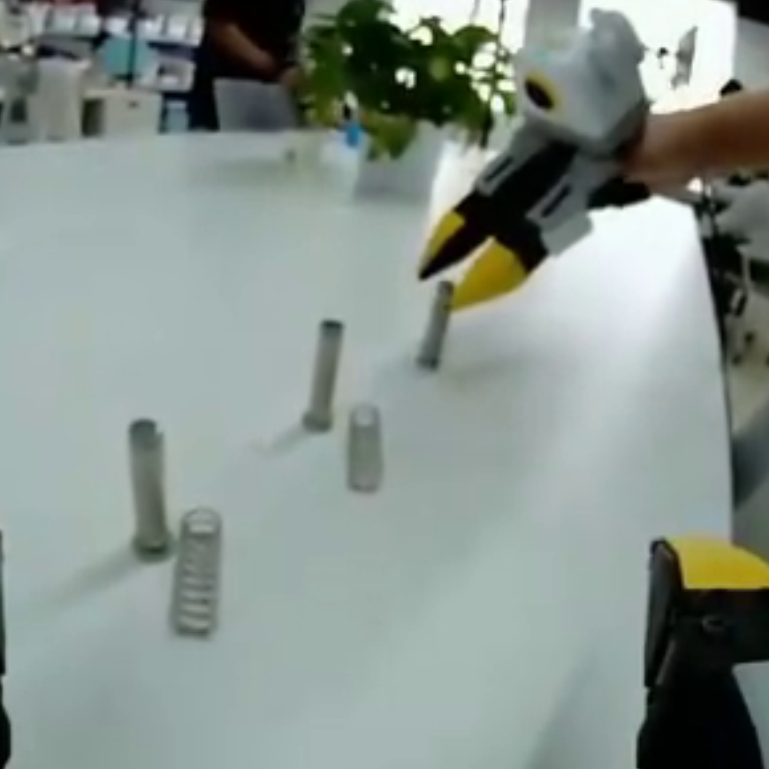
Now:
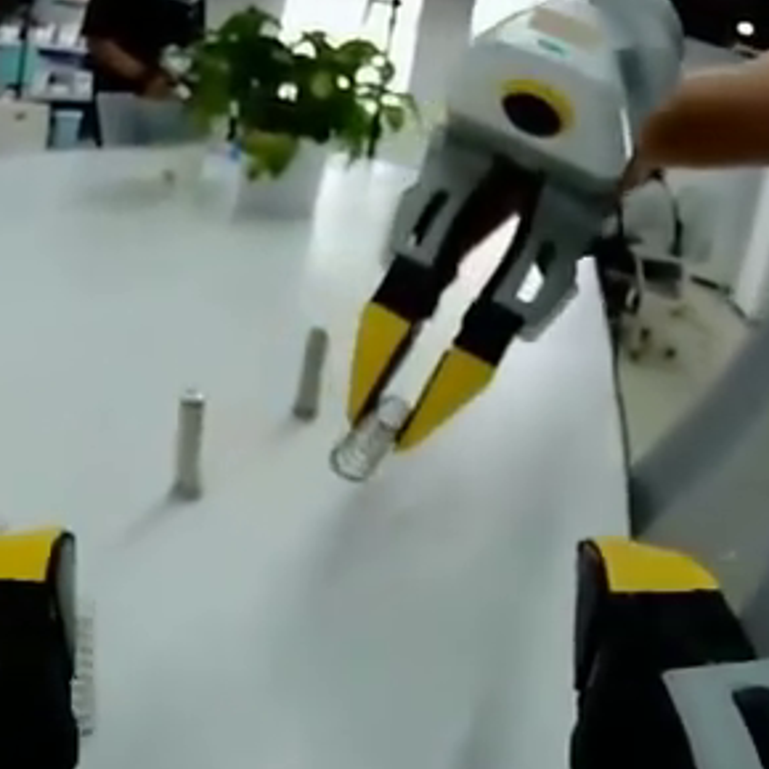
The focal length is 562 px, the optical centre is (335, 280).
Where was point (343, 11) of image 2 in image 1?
[452, 4]
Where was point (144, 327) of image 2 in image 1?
[273, 284]
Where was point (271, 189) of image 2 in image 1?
[391, 169]
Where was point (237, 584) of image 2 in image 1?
[363, 507]
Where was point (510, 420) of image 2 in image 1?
[622, 383]
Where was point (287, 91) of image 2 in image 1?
[405, 75]
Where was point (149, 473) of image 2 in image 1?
[281, 407]
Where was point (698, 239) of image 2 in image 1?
out of view
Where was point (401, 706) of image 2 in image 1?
[514, 628]
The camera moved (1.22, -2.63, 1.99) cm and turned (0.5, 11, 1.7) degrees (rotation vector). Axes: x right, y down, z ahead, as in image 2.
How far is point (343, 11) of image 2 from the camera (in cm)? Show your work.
In image 1: (452, 4)
Lens distortion: too large to triangulate
Depth ≈ 493.7 cm
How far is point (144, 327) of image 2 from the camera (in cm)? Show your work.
In image 1: (273, 284)
Lens distortion: too large to triangulate
Depth ≈ 42.5 cm
